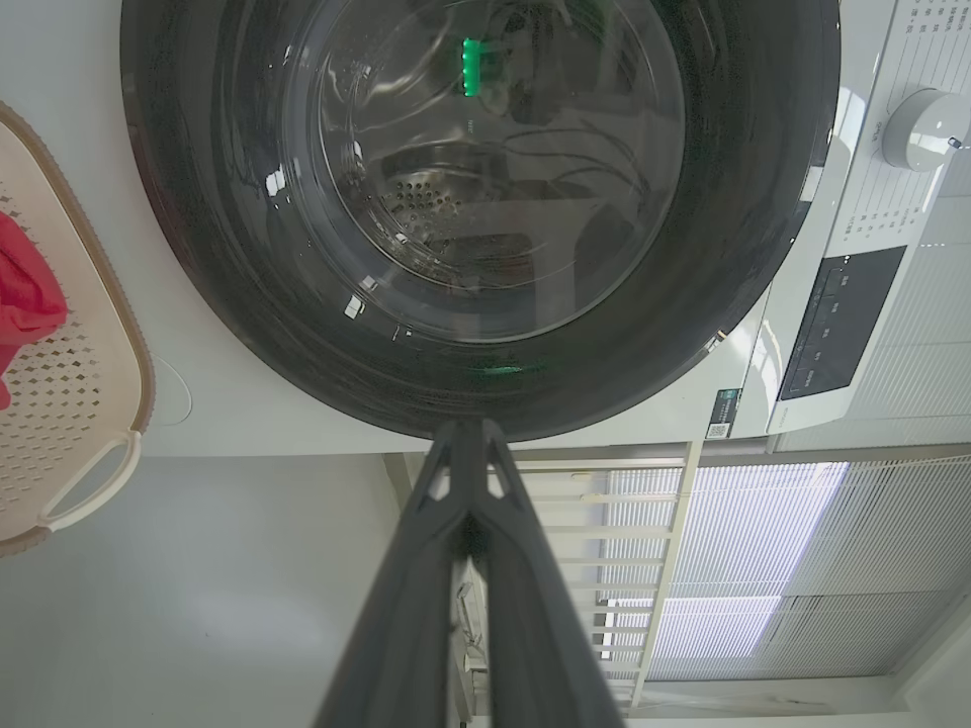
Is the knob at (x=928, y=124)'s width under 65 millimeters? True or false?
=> true
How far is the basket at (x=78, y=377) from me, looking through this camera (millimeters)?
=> 442 millimeters
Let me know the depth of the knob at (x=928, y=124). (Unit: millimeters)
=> 338 millimeters
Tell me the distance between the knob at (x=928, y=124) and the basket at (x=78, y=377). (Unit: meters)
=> 0.72 meters
